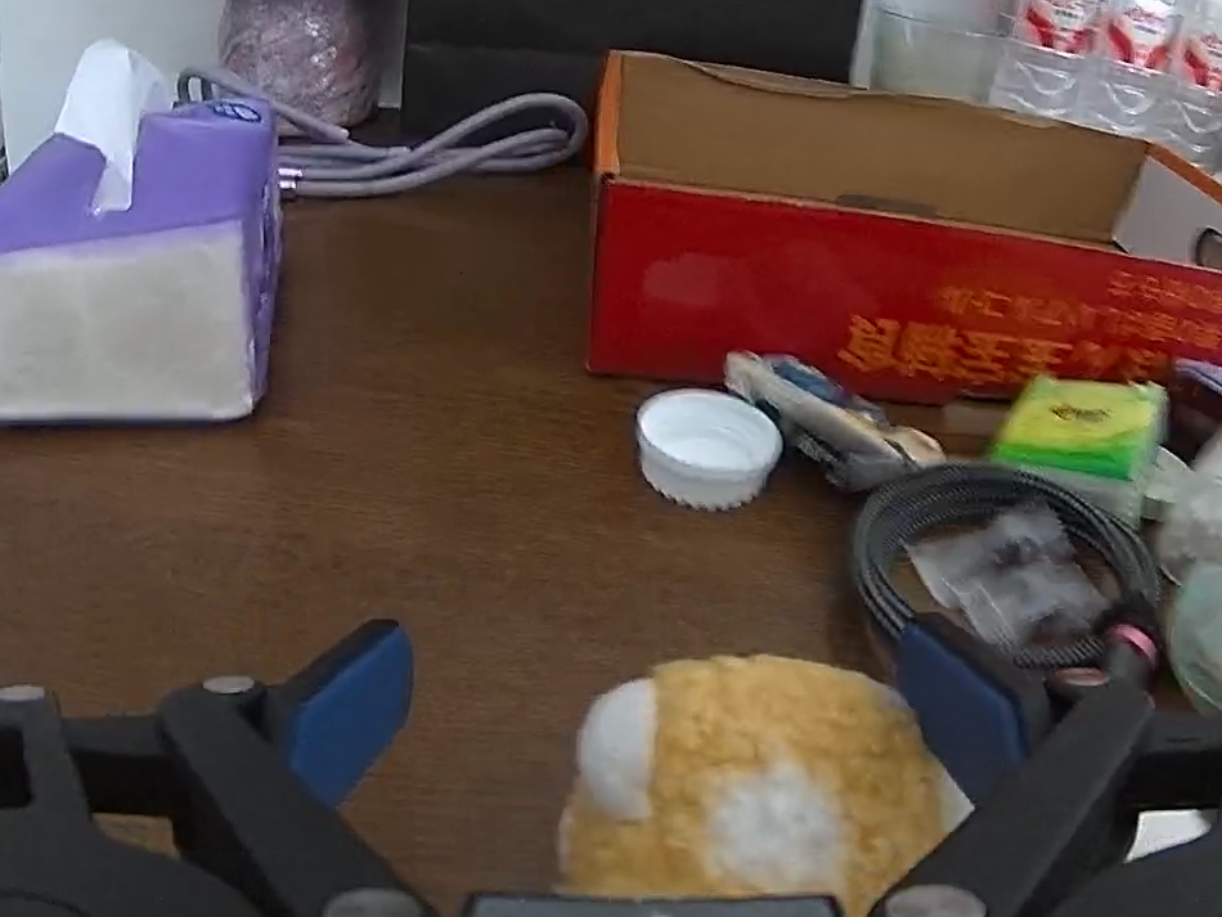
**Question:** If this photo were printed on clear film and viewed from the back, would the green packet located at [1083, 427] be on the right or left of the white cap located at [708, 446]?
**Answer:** left

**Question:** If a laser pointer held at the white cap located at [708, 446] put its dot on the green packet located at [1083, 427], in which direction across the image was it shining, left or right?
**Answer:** right

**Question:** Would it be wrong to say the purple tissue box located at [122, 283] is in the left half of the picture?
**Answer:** no

